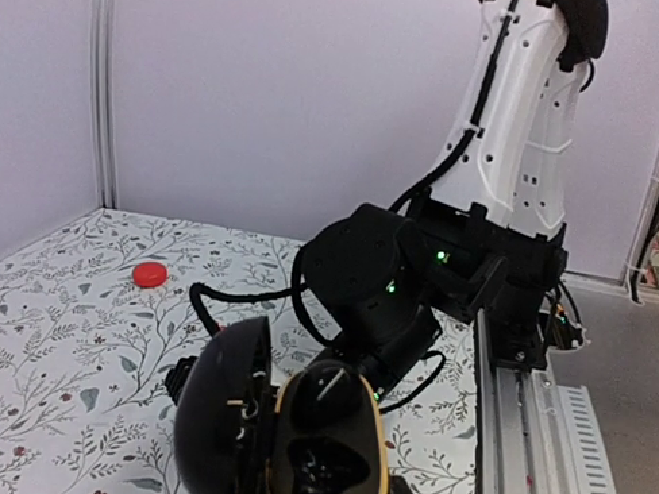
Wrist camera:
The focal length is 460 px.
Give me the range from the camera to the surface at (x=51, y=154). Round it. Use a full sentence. In camera coordinates, the surface at (x=51, y=154) has a depth of 72 centimetres.
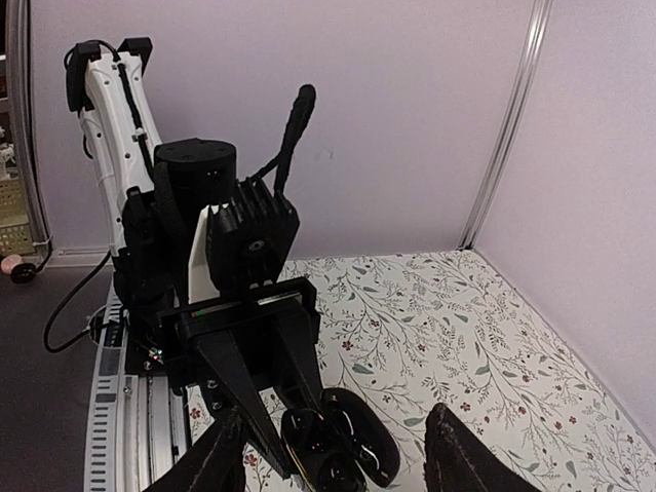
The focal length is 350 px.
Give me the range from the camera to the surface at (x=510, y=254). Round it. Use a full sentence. In camera coordinates, the surface at (x=510, y=254) has a depth of 79 centimetres.
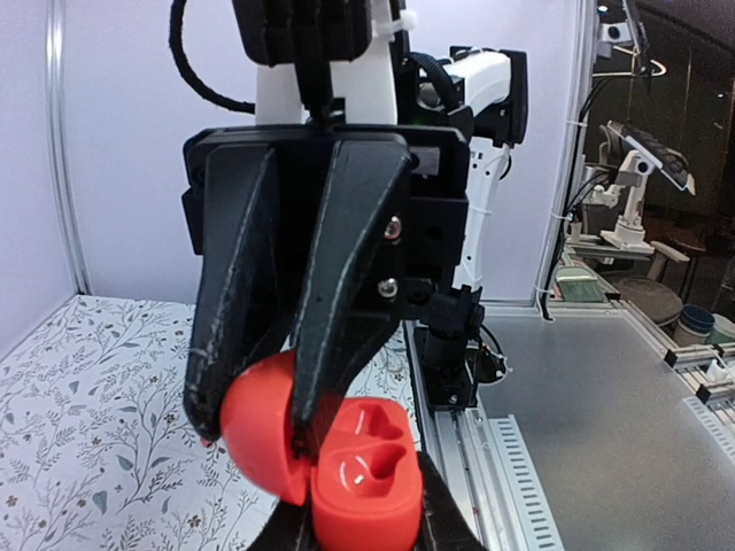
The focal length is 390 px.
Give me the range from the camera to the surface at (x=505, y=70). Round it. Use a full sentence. In camera coordinates, the surface at (x=505, y=70) has a depth of 37 centimetres.
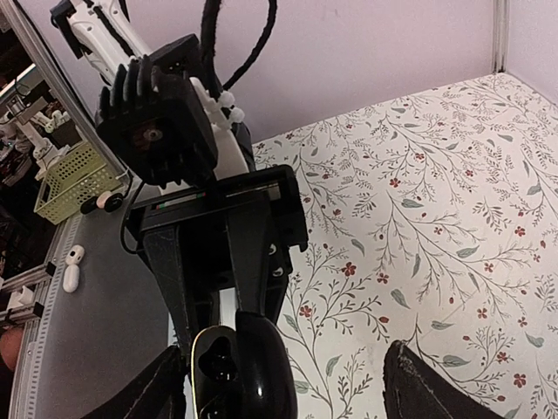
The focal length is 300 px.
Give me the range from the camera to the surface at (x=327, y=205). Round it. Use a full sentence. In camera coordinates, the surface at (x=327, y=205) has a depth of 45 centimetres.
